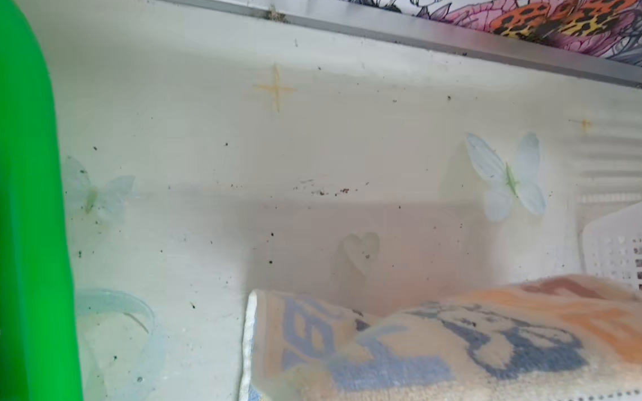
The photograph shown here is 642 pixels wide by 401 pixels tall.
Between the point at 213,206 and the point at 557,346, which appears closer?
the point at 557,346

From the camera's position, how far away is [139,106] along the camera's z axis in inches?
9.73

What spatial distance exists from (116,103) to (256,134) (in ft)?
0.307

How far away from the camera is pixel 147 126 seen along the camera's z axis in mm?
248

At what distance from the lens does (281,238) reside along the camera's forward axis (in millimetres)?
276

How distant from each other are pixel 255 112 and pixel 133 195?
0.103 metres

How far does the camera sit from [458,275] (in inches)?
13.58

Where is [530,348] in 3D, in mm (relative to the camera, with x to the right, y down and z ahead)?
(78, 52, 144)

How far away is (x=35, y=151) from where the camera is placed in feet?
0.446

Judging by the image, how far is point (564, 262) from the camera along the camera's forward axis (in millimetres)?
411

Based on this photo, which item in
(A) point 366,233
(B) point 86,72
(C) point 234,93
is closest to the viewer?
(B) point 86,72

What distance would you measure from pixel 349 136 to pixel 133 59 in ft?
0.542

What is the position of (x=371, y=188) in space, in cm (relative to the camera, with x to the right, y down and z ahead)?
(4.0, -0.8, 31.8)

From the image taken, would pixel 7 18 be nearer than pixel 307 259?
Yes

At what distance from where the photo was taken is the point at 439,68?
0.373m

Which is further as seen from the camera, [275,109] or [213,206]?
[275,109]

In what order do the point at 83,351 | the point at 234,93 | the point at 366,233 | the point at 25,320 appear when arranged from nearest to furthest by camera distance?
the point at 25,320 < the point at 83,351 < the point at 234,93 < the point at 366,233

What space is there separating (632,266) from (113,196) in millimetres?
442

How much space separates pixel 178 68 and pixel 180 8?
4.2 cm

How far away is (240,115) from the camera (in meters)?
0.278

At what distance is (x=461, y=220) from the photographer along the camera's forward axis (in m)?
0.357

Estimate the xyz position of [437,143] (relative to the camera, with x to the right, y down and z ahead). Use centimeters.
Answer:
(10.5, -4.8, 35.8)

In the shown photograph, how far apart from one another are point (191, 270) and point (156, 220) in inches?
1.48
